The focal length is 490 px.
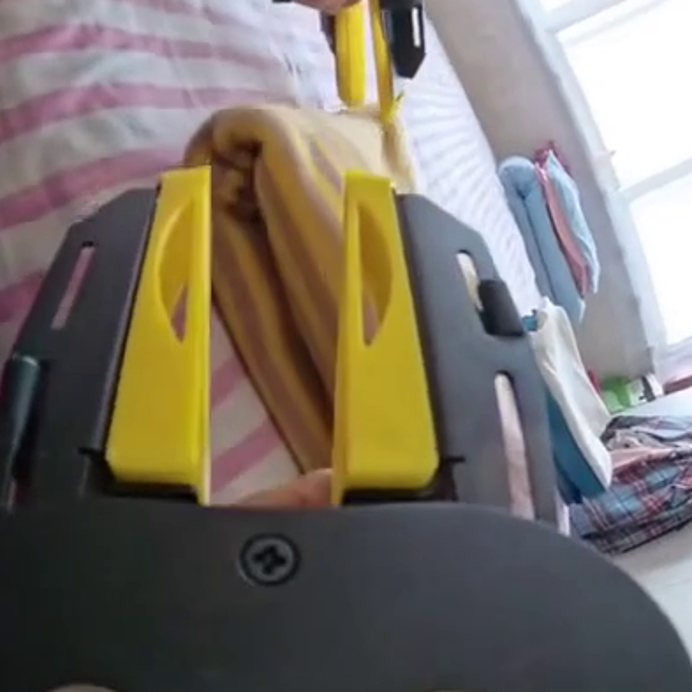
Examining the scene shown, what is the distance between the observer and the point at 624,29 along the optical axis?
2185 millimetres

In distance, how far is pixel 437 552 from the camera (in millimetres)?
58

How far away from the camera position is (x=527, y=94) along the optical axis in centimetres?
237.6

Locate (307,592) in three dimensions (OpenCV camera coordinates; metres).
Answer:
(-0.003, 0.028, 0.054)

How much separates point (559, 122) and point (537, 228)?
2.707 feet

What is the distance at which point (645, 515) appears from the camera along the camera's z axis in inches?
62.53

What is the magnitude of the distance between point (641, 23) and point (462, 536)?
319.5 cm

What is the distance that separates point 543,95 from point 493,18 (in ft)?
1.67

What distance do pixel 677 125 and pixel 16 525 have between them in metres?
3.24

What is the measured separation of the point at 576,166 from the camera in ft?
8.16

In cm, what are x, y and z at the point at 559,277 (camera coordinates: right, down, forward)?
(95.2, -25.6, 211.6)

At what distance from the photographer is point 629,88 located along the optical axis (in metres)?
2.33

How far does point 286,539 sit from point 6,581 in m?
0.03

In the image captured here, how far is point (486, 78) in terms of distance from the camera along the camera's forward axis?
2.37 m

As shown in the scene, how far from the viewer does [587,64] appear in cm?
233.4

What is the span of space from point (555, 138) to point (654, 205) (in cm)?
75.2

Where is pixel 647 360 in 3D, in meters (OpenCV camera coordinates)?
(1.832, 0.201, 2.818)

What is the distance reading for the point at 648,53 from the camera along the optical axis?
7.240 ft
